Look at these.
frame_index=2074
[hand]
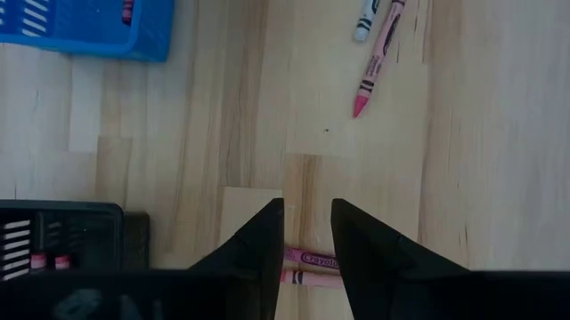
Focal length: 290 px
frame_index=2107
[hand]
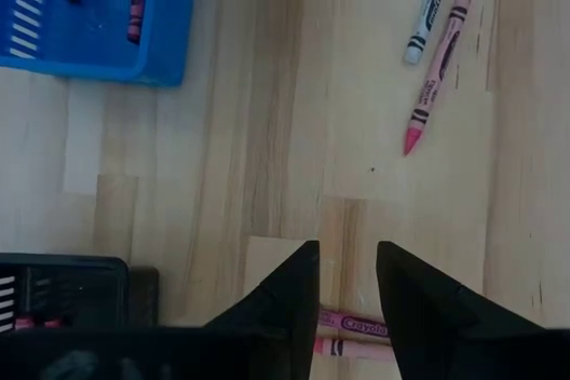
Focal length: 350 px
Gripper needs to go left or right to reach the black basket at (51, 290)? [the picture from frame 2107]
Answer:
Left.
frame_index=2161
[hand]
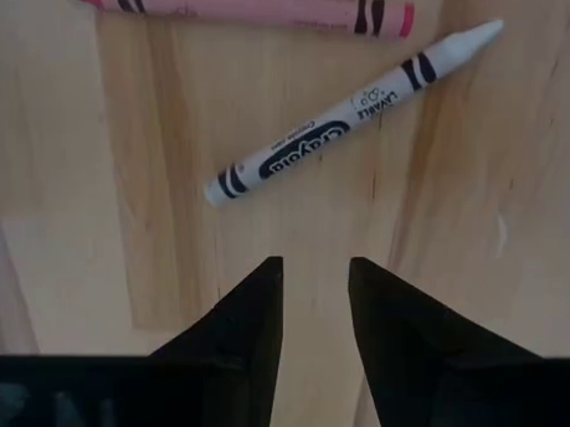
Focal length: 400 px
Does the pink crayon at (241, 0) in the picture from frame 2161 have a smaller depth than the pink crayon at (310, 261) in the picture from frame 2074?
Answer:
Yes.
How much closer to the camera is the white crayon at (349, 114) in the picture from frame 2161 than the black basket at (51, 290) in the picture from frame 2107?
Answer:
98 mm.
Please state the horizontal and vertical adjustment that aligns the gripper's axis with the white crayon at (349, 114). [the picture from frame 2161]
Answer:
Right by 7 mm and up by 41 mm.
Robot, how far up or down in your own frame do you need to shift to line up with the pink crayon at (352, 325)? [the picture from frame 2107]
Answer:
Down by 77 mm.
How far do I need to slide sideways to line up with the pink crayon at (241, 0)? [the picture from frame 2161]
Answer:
Left by 22 mm.
